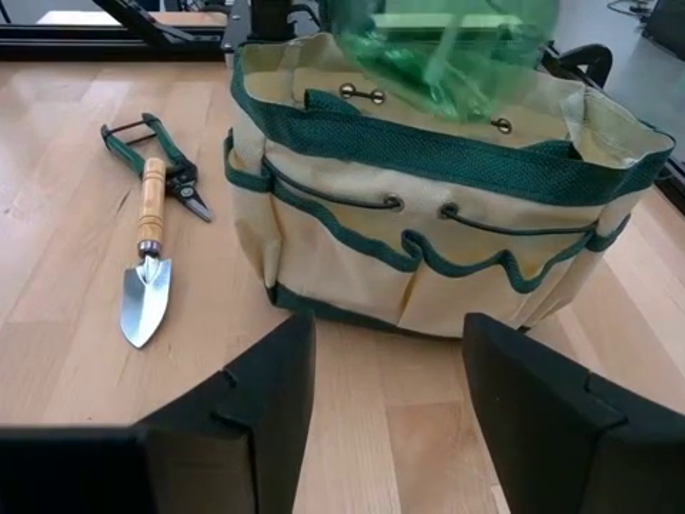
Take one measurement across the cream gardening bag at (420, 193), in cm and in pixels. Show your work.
True size: about 18.8 cm
Endpoints: (226, 158), (620, 229)
Size in pixels = sqrt((620 - 226)^2 + (229 - 158)^2) = 400 px
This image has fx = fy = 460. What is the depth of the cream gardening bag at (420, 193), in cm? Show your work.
Distance = focal length * true size / size in pixels = 460 * 18.8 / 400 = 21.6 cm
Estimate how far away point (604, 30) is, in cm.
326.7
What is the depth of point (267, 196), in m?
0.224
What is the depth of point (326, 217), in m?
0.217
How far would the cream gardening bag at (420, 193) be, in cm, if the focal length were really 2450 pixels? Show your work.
Distance = focal length * true size / size in pixels = 2450 * 18.8 / 400 = 115.2 cm
